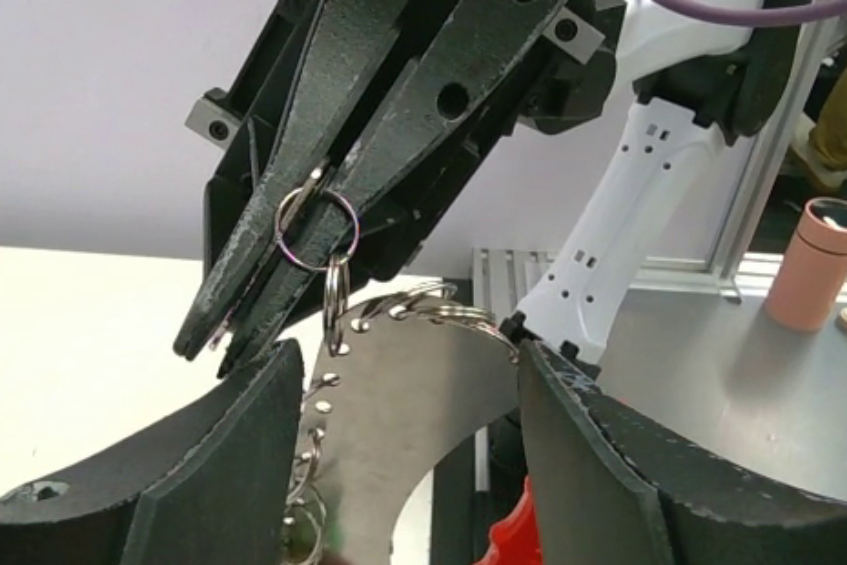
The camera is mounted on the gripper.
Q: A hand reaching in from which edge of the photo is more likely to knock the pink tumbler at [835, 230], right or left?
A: right
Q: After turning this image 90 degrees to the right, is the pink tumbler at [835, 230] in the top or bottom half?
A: bottom
